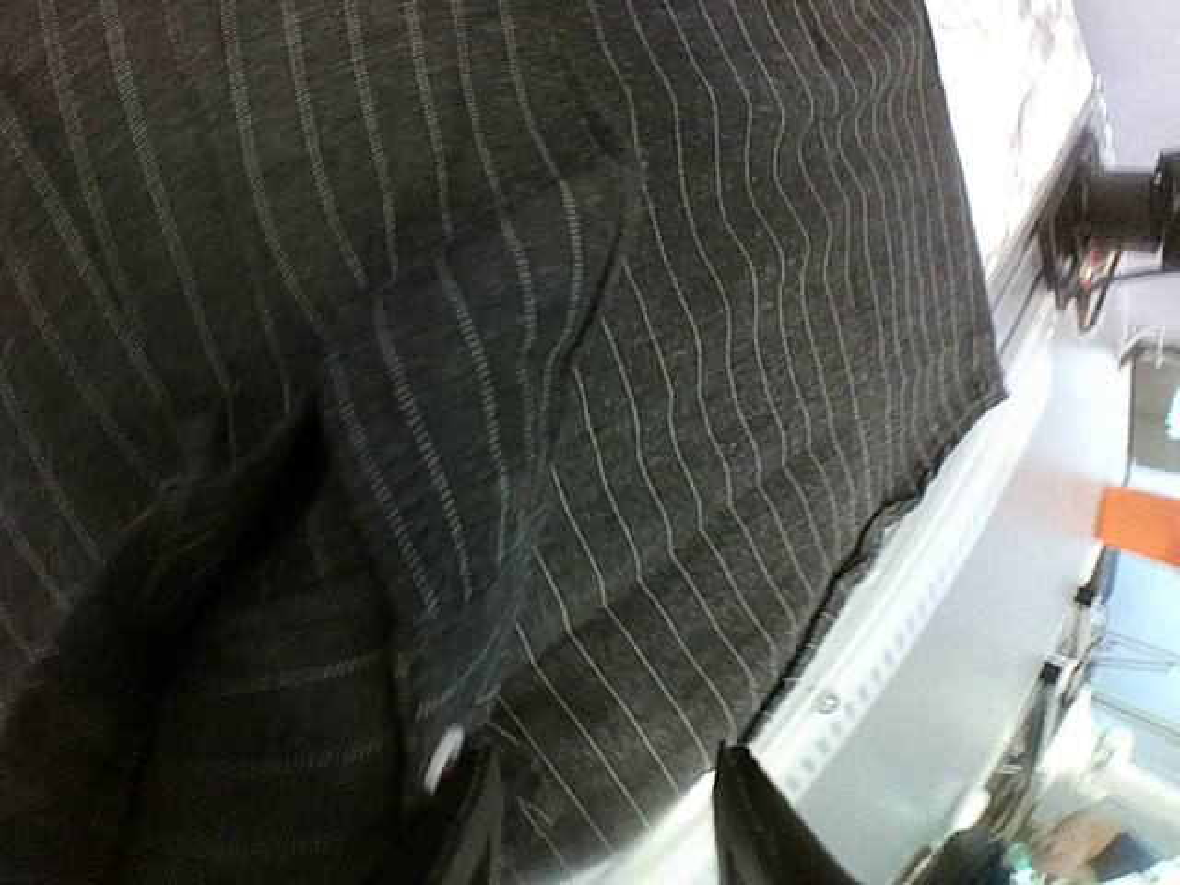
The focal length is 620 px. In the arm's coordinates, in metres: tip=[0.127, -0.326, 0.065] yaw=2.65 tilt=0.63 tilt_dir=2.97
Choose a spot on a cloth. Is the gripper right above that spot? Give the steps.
Cloth: pixel (247, 183)
Going straight down, the gripper lands at: (498, 669)
Gap right in the image ≈ -0.038 m
Gap up in the image ≈ 0.099 m
Image right, in the arm's axes = (cos(yaw), sin(yaw)) = (cos(2.65), sin(2.65)) = (-0.882, 0.472)
Image up, in the arm's axes = (-sin(yaw), cos(yaw)) = (-0.472, -0.882)
Move = gap right * image right + gap up * image up = -0.038 * (-0.882, 0.472) + 0.099 * (-0.472, -0.882) = (-0.013, -0.105) m
Goal = tip + move = (0.127, -0.326) + (-0.013, -0.105) = (0.114, -0.431) m
Distance to move = sqrt((-0.013)^2 + (-0.105)^2) = 0.106 m
Lined up (within 0.02 m)? 0.106 >= 0.02, so no
